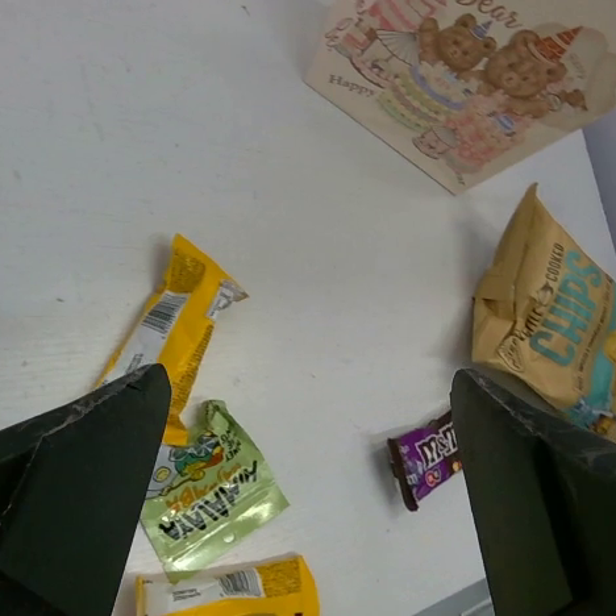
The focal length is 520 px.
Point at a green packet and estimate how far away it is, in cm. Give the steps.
Location: (213, 492)
Opposite edges: (144, 528), (256, 447)
Size in the image = √((256 - 144)² + (528 - 447)²) = 138 px
Actual size ≈ 8.6 cm
Depth = focal length · actual size / size in the image = 520 · 8.6 / 138 = 32.4 cm
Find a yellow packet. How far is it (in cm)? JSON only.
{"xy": [273, 595], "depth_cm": 32.2}
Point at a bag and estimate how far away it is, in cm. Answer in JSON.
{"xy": [556, 325], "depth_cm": 49.9}
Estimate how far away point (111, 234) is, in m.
0.341
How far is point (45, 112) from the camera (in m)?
0.334
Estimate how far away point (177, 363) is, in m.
0.316
